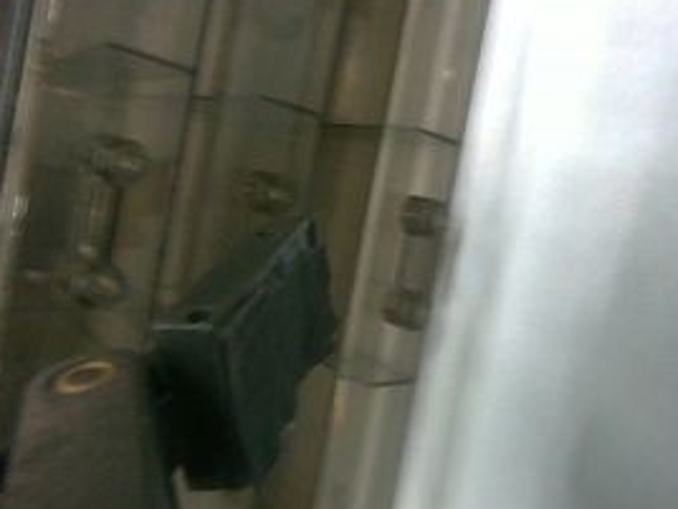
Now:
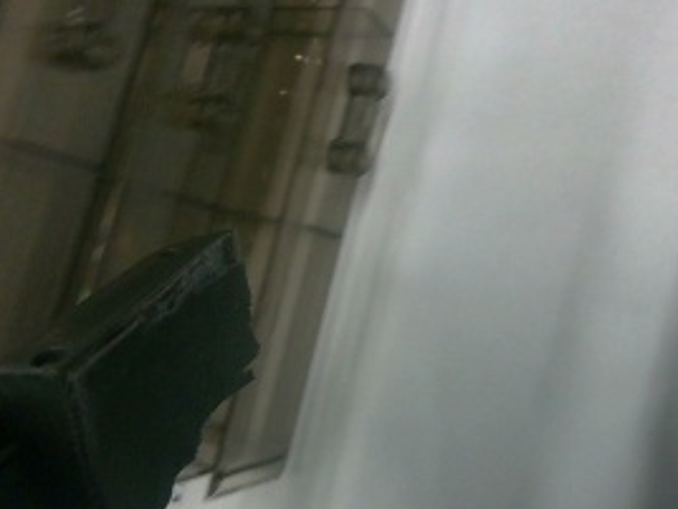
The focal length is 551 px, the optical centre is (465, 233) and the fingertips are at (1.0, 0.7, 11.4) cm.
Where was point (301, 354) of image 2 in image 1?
[384, 505]
